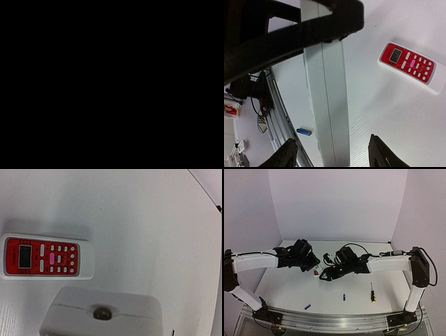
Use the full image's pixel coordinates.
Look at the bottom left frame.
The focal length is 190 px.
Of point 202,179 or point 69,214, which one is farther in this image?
point 202,179

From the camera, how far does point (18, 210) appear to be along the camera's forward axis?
22.2 centimetres

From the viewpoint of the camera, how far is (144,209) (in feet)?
1.25

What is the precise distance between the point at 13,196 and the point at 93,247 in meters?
0.13

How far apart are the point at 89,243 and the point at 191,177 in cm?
45.8

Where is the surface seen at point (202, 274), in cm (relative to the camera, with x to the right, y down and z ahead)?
(28.4, 6.8, 54.4)

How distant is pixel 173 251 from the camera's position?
437 millimetres

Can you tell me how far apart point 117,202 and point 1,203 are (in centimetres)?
19.7

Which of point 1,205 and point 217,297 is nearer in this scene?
point 1,205

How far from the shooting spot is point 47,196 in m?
0.25

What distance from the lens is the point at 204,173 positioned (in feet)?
1.94

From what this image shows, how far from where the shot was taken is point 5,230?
211 mm

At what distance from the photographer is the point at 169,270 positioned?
1.381ft

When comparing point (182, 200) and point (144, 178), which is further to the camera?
point (182, 200)

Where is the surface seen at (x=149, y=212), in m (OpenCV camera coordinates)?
(0.080, -0.083, 0.389)

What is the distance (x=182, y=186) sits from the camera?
1.630 feet

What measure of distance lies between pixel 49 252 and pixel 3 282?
6.9 centimetres
